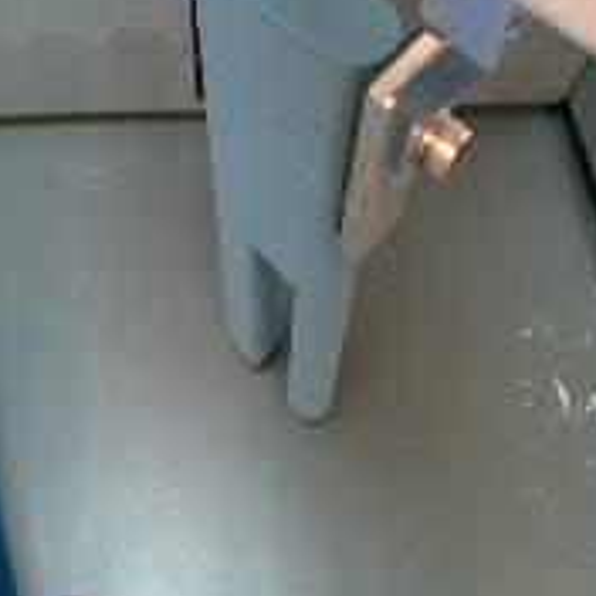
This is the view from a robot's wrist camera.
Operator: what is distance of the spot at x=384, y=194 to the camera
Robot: The depth is 131 millimeters.
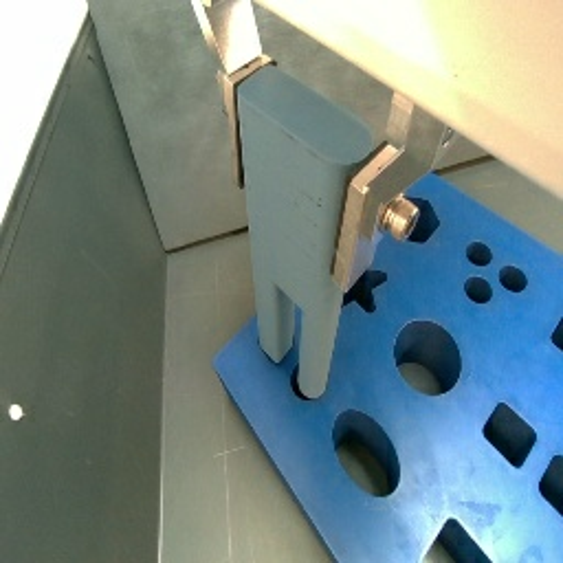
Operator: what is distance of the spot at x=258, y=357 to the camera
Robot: The depth is 253 millimeters.
